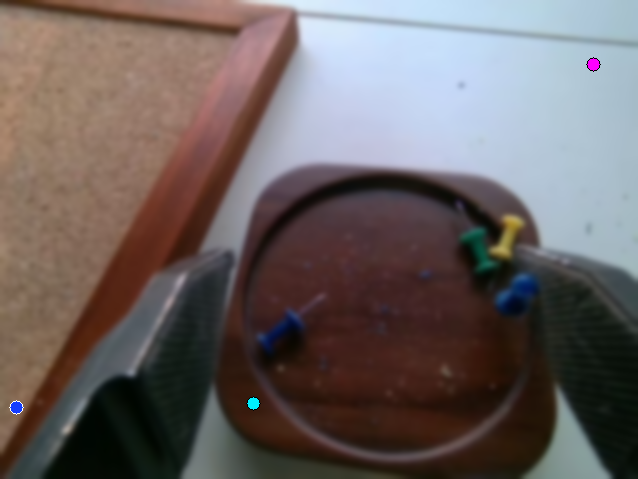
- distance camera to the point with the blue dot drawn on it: 10.7 cm
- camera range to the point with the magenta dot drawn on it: 15.9 cm
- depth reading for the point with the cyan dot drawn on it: 10.2 cm
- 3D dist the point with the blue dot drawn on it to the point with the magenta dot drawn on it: 23.5 cm
